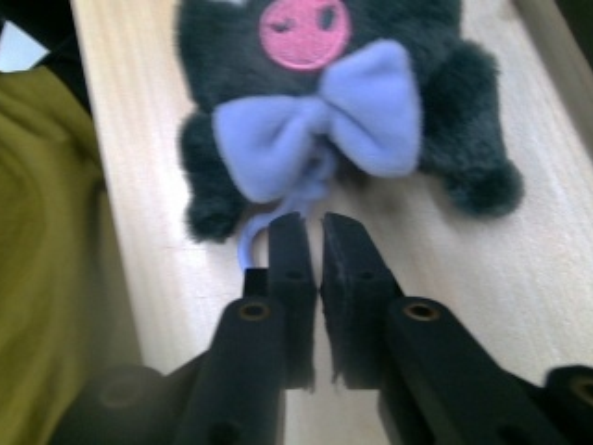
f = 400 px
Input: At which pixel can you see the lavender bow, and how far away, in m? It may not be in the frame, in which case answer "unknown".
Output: (321,127), 0.10 m
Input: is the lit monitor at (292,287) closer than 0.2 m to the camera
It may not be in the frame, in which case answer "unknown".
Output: unknown
